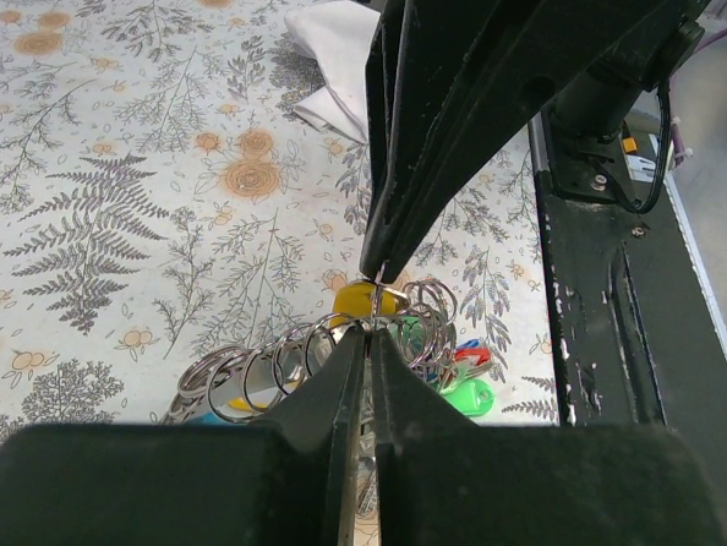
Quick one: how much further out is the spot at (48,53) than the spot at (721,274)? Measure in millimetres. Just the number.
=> 74
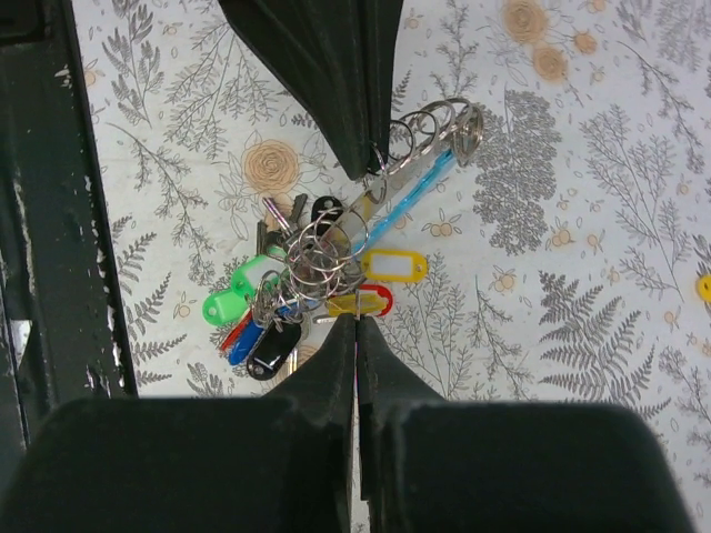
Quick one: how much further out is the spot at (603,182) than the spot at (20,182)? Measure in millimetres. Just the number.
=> 61
